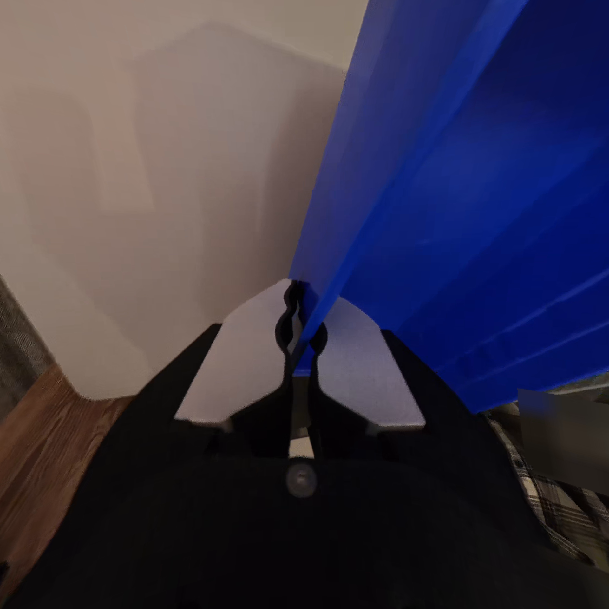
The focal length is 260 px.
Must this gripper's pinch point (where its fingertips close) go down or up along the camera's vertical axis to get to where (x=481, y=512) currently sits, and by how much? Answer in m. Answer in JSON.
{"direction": "down", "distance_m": 0.049}

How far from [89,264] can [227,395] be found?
0.291 meters

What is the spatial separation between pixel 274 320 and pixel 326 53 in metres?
0.257

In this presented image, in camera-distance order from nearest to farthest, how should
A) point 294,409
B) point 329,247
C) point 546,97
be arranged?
point 329,247
point 546,97
point 294,409

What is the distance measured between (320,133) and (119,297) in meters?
0.282

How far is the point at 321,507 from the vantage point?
46mm

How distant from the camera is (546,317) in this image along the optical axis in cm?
19.7

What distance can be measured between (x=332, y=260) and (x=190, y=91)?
0.235 meters

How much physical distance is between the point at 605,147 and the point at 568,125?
3.1 cm

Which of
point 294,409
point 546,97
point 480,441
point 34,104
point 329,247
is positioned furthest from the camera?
point 294,409

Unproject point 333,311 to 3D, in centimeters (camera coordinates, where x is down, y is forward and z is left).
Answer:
(0.3, 10.4, -1.2)

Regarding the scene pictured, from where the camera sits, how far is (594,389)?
1.223 m

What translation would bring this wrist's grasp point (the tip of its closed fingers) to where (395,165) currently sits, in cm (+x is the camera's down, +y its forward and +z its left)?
(-2.0, -8.9, -2.0)

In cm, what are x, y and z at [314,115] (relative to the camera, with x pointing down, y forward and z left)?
(-18.0, 24.3, -1.0)

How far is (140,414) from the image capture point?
64 millimetres

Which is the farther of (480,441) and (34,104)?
(34,104)

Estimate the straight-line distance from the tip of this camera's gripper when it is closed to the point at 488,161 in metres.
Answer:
0.136

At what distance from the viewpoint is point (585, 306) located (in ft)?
0.572

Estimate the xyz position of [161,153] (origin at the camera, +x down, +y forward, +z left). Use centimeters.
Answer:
(-13.7, 23.2, 12.9)

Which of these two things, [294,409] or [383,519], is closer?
[383,519]

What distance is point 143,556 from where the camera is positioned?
0.131 ft

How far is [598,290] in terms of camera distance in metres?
0.166

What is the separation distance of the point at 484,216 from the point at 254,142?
20.8 centimetres

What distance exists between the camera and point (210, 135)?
0.763ft

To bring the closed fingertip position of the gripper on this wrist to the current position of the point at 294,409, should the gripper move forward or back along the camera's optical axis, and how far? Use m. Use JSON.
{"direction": "forward", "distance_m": 0.407}

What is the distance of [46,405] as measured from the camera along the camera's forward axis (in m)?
0.463

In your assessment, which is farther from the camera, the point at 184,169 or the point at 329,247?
the point at 184,169
